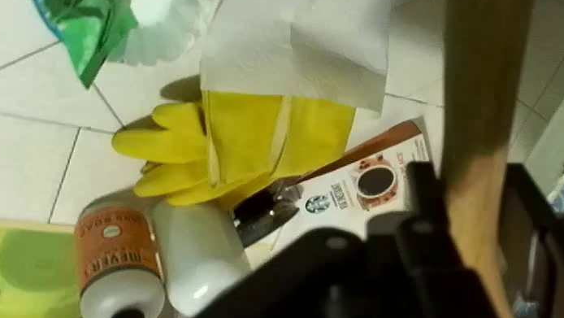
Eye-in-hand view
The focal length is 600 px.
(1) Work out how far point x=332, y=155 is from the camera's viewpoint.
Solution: Approximately 0.623 m.
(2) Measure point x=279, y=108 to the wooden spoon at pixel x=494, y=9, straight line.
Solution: Approximately 0.469 m.
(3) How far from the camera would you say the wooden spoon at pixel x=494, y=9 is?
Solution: Approximately 0.110 m.
